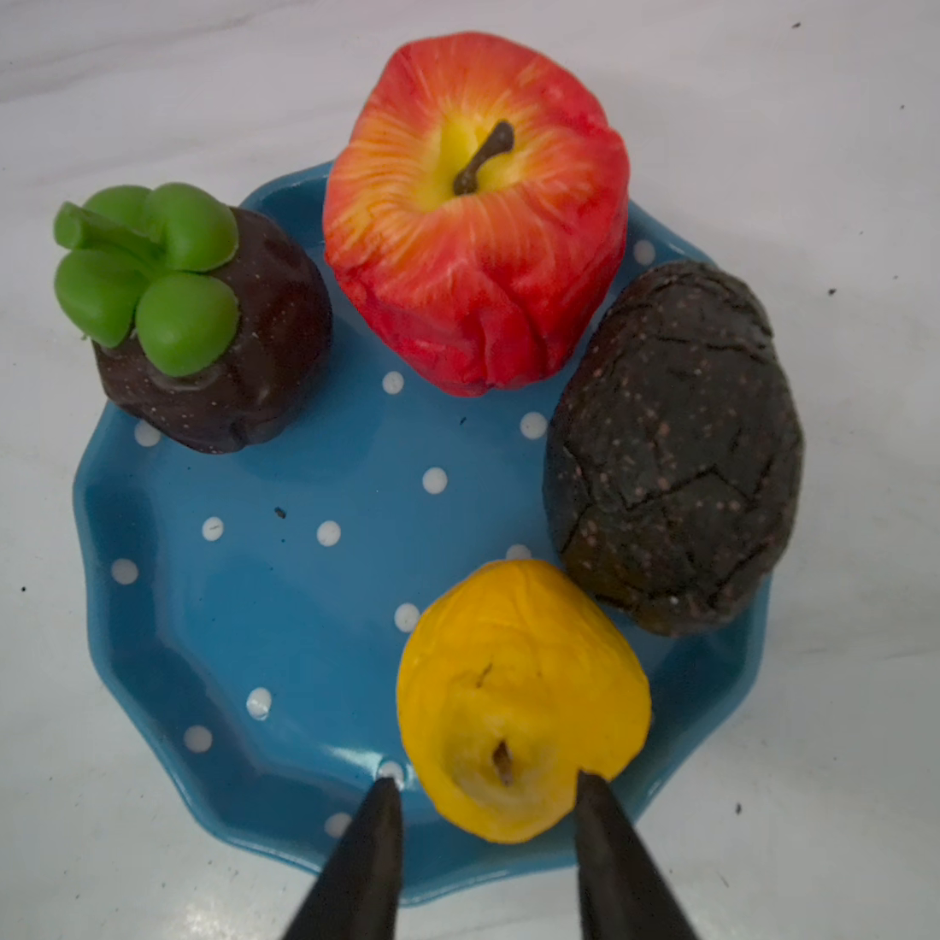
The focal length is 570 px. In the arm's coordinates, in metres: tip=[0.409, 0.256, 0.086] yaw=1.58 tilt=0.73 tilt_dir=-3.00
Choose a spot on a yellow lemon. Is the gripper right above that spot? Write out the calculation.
Yellow lemon: pixel (525, 702)
Spot straight below the gripper: (498, 797)
Gap right in the image ≈ 0.006 m
Gap up in the image ≈ 0.017 m
Image right, in the arm's axes = (cos(yaw), sin(yaw)) = (cos(1.58), sin(1.58)) = (-0.009, 1.000)
Image up, in the arm's axes = (-sin(yaw), cos(yaw)) = (-1.000, -0.009)
Move = gap right × image right + gap up × image up = 0.006 × (-0.009, 1.000) + 0.017 × (-1.000, -0.009) = (-0.017, 0.006) m
Goal = tip + move = (0.409, 0.256) + (-0.017, 0.006) = (0.392, 0.262) m
Distance to move = √((-0.017)² + 0.006²) = 0.018 m
Lined up (within 0.02 m)? 0.018 < 0.02, so yes
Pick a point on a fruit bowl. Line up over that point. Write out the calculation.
Fruit bowl: pixel (268, 561)
Spot straight below the gripper: (498, 797)
Gap right in the image ≈ -0.074 m
Gap up in the image ≈ 0.050 m
Image right, in the arm's axes = (cos(yaw), sin(yaw)) = (cos(1.58), sin(1.58)) = (-0.009, 1.000)
Image up, in the arm's axes = (-sin(yaw), cos(yaw)) = (-1.000, -0.009)
Move = gap right × image right + gap up × image up = -0.074 × (-0.009, 1.000) + 0.050 × (-1.000, -0.009) = (-0.049, -0.074) m
Goal = tip + move = (0.409, 0.256) + (-0.049, -0.074) = (0.360, 0.182) m
Distance to move = √((-0.049)² + (-0.074)²) = 0.089 m
Lined up already (within 0.02 m)? 0.089 ≥ 0.02, so no
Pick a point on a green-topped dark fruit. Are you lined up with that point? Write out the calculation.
Green-topped dark fruit: pixel (189, 286)
Spot straight below the gripper: (498, 797)
Gap right in the image ≈ -0.066 m
Gap up in the image ≈ 0.097 m
Image right, in the arm's axes = (cos(yaw), sin(yaw)) = (cos(1.58), sin(1.58)) = (-0.009, 1.000)
Image up, in the arm's axes = (-sin(yaw), cos(yaw)) = (-1.000, -0.009)
Move = gap right × image right + gap up × image up = -0.066 × (-0.009, 1.000) + 0.097 × (-1.000, -0.009) = (-0.096, -0.067) m
Goal = tip + move = (0.409, 0.256) + (-0.096, -0.067) = (0.313, 0.189) m
Distance to move = √((-0.096)² + (-0.067)²) = 0.117 m
Lined up (within 0.02 m)? 0.117 ≥ 0.02, so no
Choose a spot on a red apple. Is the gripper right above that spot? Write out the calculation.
Red apple: pixel (479, 179)
Spot straight below the gripper: (498, 797)
Gap right in the image ≈ -0.001 m
Gap up in the image ≈ 0.109 m
Image right, in the arm's axes = (cos(yaw), sin(yaw)) = (cos(1.58), sin(1.58)) = (-0.009, 1.000)
Image up, in the arm's axes = (-sin(yaw), cos(yaw)) = (-1.000, -0.009)
Move = gap right × image right + gap up × image up = -0.001 × (-0.009, 1.000) + 0.109 × (-1.000, -0.009) = (-0.109, -0.002) m
Goal = tip + move = (0.409, 0.256) + (-0.109, -0.002) = (0.300, 0.254) m
Distance to move = √((-0.109)² + (-0.002)²) = 0.109 m
Lined up (within 0.02 m)? 0.109 ≥ 0.02, so no
